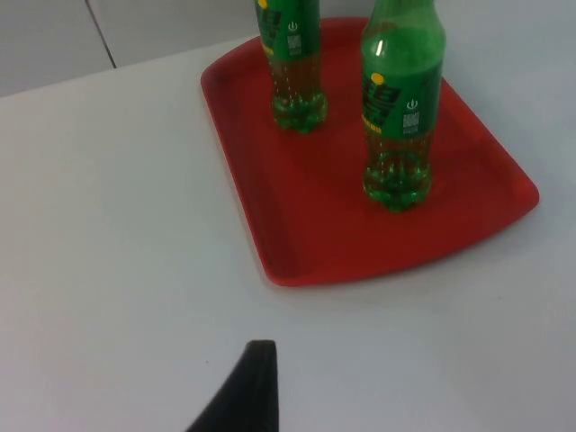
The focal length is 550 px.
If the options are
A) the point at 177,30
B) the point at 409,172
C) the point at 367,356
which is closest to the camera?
the point at 367,356

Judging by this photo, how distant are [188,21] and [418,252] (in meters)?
0.430

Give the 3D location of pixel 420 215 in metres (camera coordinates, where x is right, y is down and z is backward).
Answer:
(0.119, -0.010, -0.508)

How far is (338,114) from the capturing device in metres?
0.611

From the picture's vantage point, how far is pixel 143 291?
490 mm

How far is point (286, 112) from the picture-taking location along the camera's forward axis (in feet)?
1.901

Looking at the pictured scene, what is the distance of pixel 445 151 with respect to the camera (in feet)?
1.829

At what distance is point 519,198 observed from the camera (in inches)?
19.88

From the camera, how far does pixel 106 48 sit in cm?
69.4

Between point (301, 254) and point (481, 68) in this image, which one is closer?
point (301, 254)

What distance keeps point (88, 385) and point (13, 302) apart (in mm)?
120

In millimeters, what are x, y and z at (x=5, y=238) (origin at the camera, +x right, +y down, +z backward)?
(-280, 12, -546)

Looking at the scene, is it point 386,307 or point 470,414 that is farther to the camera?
point 386,307

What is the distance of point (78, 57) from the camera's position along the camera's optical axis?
0.693 m

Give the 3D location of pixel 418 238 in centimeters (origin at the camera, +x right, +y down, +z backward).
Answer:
(11.3, 1.1, -49.1)

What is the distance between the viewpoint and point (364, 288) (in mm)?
468

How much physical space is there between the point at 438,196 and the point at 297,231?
137 millimetres

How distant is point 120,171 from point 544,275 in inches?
16.78

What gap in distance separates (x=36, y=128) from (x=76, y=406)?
0.367 meters

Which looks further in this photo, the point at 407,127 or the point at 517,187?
the point at 517,187

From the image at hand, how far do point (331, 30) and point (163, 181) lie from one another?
28.6 cm

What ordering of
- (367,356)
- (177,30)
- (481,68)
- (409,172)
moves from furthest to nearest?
(177,30), (481,68), (409,172), (367,356)

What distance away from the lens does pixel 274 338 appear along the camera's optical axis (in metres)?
0.447
